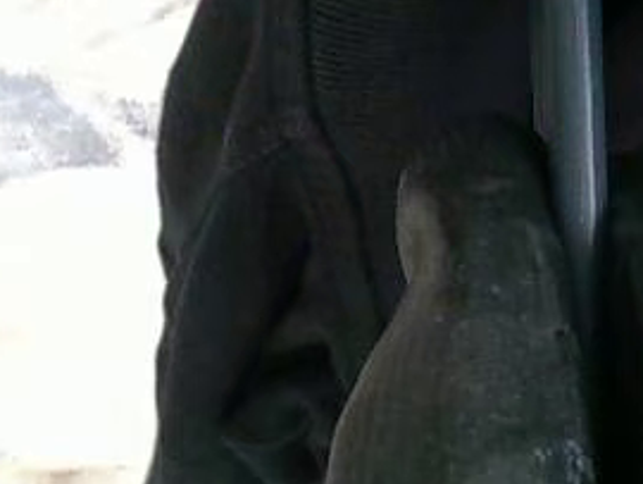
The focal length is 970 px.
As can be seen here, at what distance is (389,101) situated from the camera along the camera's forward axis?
0.128 meters

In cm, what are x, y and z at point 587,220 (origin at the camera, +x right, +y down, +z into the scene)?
(2.1, -0.2, 7.3)

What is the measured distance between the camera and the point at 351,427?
0.208ft

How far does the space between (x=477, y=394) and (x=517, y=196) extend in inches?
0.84

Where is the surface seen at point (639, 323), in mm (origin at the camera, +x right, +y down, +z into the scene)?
(22, 6, 64)

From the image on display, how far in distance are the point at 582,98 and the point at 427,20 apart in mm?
41

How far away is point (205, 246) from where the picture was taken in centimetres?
17.7

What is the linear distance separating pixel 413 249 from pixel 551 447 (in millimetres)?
22

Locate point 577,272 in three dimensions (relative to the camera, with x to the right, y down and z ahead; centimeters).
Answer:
(1.9, 0.2, 7.1)

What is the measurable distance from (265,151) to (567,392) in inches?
3.73

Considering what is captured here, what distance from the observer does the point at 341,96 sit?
0.130m

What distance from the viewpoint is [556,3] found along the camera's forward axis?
8.0 centimetres

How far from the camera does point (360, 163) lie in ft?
0.462

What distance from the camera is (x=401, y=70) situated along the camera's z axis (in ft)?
0.400

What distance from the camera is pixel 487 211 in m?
0.073

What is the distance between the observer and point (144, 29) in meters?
0.964
